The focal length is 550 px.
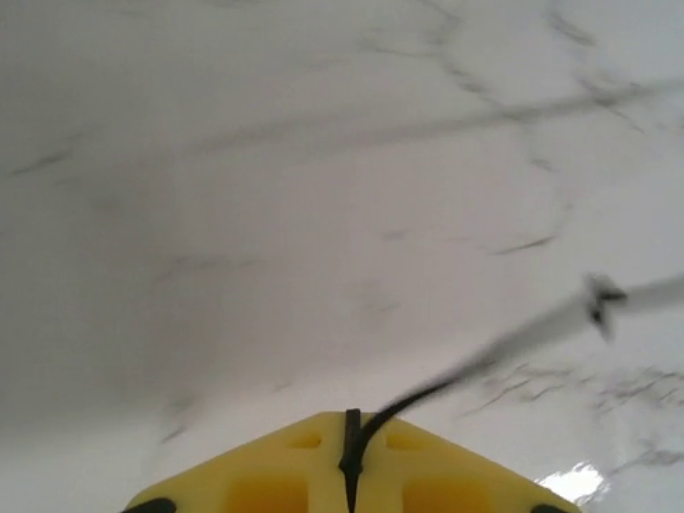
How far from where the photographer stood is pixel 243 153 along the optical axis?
0.14m

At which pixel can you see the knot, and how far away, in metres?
(599, 298), 0.155 metres

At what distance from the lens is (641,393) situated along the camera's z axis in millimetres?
157

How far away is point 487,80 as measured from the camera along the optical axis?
0.498 feet

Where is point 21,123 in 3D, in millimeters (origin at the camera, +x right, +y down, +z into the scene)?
(-78, -32, 133)

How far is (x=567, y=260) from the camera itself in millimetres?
154

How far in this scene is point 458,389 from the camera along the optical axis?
14.8 centimetres

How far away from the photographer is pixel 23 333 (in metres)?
0.13

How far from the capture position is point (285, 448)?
78mm

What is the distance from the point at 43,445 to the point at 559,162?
0.15 metres

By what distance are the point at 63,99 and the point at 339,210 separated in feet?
0.24

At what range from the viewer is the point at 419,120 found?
0.15 meters

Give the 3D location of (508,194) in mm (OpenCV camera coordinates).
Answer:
(47, -17, 152)

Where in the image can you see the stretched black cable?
(490, 354)

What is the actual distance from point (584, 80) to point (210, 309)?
123 millimetres

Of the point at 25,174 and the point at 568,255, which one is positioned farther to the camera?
the point at 568,255

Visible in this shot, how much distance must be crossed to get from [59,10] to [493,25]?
113 mm

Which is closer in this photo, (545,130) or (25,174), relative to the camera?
(25,174)

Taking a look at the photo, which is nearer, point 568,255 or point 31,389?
point 31,389
